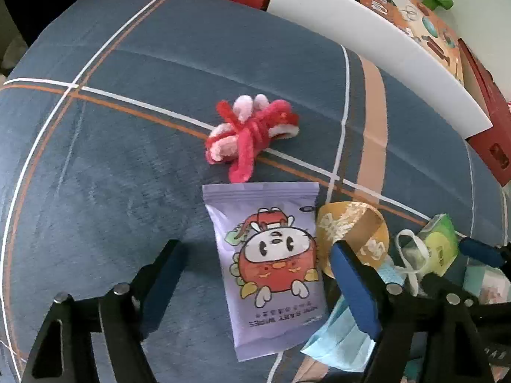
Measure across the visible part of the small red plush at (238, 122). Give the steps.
Physical span: about 3.6 cm
Endpoints: (219, 101), (263, 149)
Apparent span = sqrt((263 - 219)^2 + (149 - 101)^2) = 65 px
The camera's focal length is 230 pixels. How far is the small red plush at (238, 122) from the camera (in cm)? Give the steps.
Distance = focal length * physical span / apparent span = 230 * 3.6 / 65 = 12.7 cm
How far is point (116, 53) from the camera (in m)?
0.132
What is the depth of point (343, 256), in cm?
9.7
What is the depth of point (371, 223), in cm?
12.8
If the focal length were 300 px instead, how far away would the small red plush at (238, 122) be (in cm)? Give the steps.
Distance = focal length * physical span / apparent span = 300 * 3.6 / 65 = 16.6 cm
